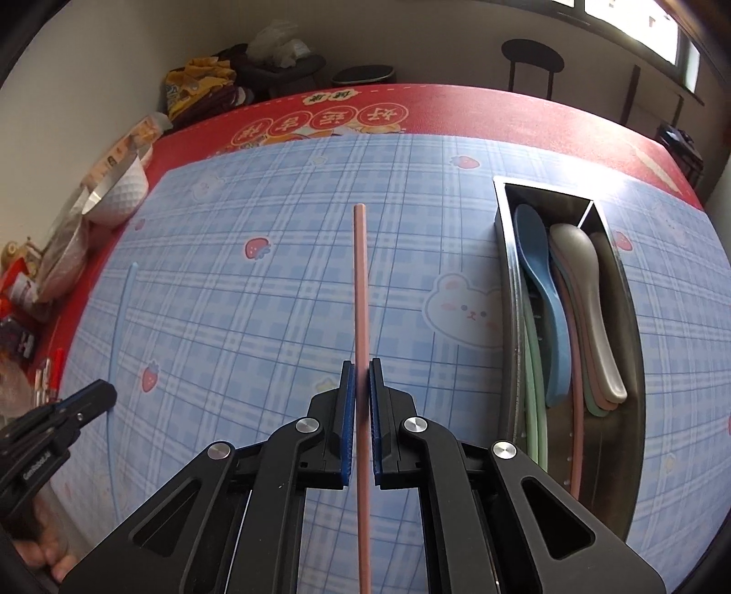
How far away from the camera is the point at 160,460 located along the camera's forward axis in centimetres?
16.0

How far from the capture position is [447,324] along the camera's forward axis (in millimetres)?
177

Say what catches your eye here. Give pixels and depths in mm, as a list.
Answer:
- counter (256, 320): 204 mm

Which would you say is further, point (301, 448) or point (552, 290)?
point (552, 290)

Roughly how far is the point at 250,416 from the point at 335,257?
134mm

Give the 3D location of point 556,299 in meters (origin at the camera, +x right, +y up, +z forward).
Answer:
(0.126, 0.003, 0.151)

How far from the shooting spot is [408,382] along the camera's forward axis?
164 millimetres

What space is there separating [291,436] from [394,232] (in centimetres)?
18.1

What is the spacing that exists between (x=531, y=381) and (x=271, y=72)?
1067 millimetres

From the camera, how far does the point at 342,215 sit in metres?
0.24

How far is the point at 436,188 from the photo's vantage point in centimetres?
23.7

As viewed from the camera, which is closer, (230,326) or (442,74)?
(230,326)

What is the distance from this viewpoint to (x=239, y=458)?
66mm

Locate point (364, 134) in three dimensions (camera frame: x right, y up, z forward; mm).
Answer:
(5, 208, 303)

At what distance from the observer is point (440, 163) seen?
0.832 ft

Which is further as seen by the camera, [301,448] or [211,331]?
[211,331]

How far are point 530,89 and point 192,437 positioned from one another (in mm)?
1314

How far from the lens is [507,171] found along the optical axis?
236mm
